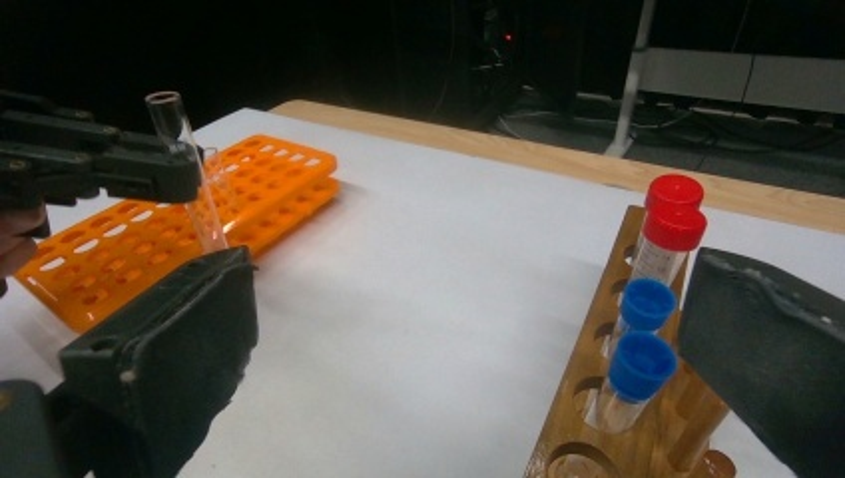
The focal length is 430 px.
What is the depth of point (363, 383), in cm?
27.1
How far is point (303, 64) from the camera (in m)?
1.58
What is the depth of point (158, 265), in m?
0.30
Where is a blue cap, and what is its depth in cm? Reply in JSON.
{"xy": [644, 363], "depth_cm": 12.7}
